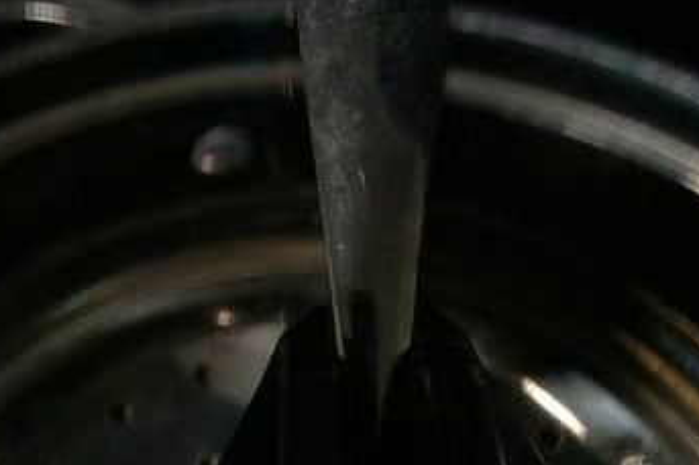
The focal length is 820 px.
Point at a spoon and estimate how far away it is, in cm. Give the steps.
Location: (369, 60)
Edges: (308, 112), (438, 105)
Size in the image = √((438 − 308)² + (112 − 105)²) = 130 px
Actual size ≈ 1.7 cm
Depth = focal length × actual size ÷ size in the image = 820 × 1.7 ÷ 130 = 10.7 cm
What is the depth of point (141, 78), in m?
0.136
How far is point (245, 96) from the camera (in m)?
0.139
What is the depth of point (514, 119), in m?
0.137
